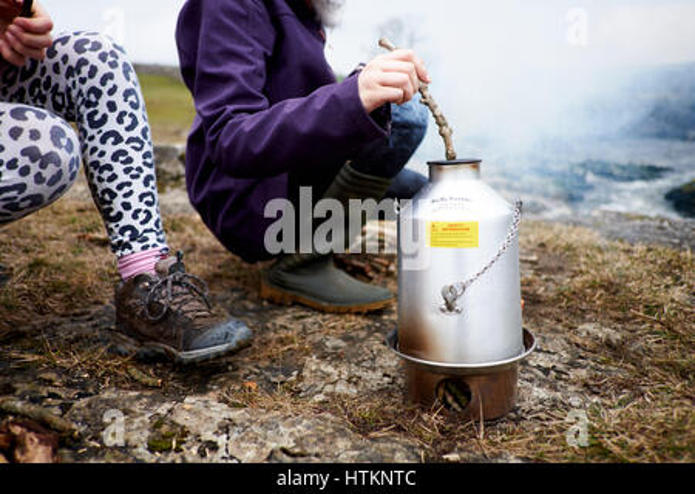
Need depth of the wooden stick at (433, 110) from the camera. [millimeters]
About 1025 millimeters
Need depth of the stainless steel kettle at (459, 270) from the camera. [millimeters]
About 990 millimeters
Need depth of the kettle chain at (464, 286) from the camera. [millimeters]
About 985 millimeters
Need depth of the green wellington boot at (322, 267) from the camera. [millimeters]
About 1489 millimeters
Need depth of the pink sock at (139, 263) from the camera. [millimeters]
About 1139 millimeters
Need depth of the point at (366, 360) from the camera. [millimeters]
About 1198 millimeters
